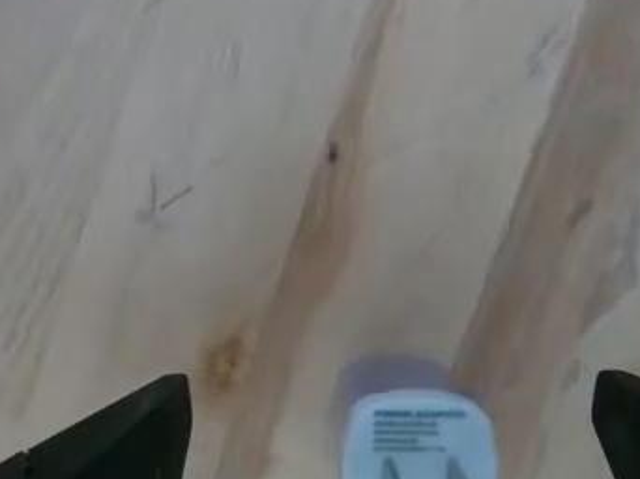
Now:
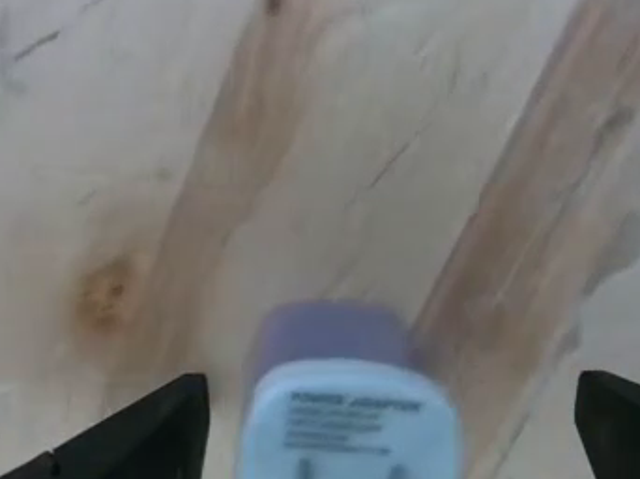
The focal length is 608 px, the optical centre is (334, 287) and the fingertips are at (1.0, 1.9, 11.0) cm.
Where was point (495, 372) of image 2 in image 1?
[518, 402]
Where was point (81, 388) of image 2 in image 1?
[209, 437]
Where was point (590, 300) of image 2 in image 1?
[583, 339]
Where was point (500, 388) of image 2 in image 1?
[523, 415]
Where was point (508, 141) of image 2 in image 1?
[505, 228]
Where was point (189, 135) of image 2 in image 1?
[280, 249]
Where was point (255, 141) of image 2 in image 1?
[325, 248]
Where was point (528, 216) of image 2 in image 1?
[528, 280]
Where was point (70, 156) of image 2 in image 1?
[197, 269]
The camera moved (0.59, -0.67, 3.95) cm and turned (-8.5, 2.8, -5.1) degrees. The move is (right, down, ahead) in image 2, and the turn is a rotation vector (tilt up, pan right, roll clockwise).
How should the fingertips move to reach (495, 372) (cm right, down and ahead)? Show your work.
In image 1: (518, 402)
Lens distortion: small
Without the rotation = (518, 402) rotated by (8.5, -2.8, 5.1) degrees = (476, 324)
Parallax in y = 324 - 372 = -48 px
Pixels from centre = 324 - 287 = 37 px
Depth = (focal length · move down - pixels from centre · move ahead) / parallax = (608 · (-0.67) - 37 · 3.95) / (-48) = (-407.36 - 146.15) / (-48) = -553.51 / (-48) = 11.5 cm
Right of the camera = (x - centre x) · depth / focal length = (495 - 334) · 11.5 / 608 = 3.0 cm
Down from the camera = (y - centre y) · depth / focal length = (372 - 287) · 11.5 / 608 = 1.6 cm
From the fingertips = (right, down, depth) - fingertips = (3.0, 1.6, 11.5) - (1.0, 1.9, 11.0) = (2.0, -0.3, 0.5) cm
Between the fingers? maybe
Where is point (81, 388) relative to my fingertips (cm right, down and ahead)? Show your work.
In image 1: (209, 437)
Lens distortion: small
Without the rotation = (209, 437) rotated by (8.5, -2.8, 5.1) degrees = (172, 333)
Parallax in x = 172 - 81 = 91 px
Pixels from centre = 172 - 334 = -162 px
Depth = (focal length · move right - pixels from centre · move ahead) / parallax = (608 · 0.59 - (-162) · 3.95) / 91 = (358.72 - (-639.9)) / 91 = 998.62 / 91 = 11.0 cm
Right of the camera = (x - centre x) · depth / focal length = (81 - 334) · 11.0 / 608 = -4.6 cm
Down from the camera = (y - centre y) · depth / focal length = (388 - 287) · 11.0 / 608 = 1.8 cm
From the fingertips = (right, down, depth) - fingertips = (-4.6, 1.8, 11.0) - (1.0, 1.9, 11.0) = (-5.6, -0.1, 0.0) cm
Between the fingers? no
